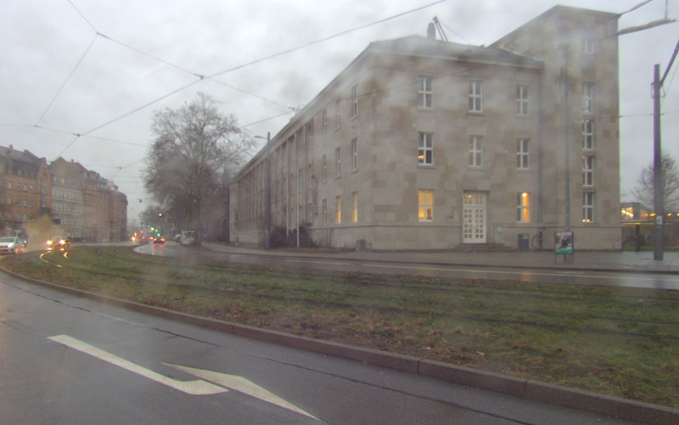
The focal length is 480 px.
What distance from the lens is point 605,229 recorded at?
33.3 m

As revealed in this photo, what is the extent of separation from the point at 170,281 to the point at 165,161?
36.5 m

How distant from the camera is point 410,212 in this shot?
30281 mm

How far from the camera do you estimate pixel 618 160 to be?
34026 mm

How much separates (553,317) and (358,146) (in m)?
24.3

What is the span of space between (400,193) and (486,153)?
6.65m

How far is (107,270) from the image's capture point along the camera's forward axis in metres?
19.2

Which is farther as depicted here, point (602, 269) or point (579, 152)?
point (579, 152)

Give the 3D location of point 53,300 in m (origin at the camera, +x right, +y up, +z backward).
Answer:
(-6.53, -1.94, -10.22)

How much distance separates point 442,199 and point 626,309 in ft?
73.7

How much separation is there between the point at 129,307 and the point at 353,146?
25.4 m

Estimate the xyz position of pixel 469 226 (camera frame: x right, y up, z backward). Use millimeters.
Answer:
(8349, -883, -32074)

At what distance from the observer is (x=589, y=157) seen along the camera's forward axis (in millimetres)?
33726

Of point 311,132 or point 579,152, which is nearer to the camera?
point 579,152

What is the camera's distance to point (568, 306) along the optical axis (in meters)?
9.39

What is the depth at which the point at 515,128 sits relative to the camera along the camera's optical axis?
33.2 metres

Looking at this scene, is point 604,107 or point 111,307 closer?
point 111,307

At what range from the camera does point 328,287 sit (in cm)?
1279

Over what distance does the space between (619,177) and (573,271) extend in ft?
64.8

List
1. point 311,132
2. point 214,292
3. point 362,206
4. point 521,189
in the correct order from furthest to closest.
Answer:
1. point 311,132
2. point 521,189
3. point 362,206
4. point 214,292

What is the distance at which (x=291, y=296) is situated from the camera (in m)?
10.5

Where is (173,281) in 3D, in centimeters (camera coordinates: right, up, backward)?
(-511, -206, -1418)

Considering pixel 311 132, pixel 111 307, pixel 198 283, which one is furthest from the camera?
pixel 311 132
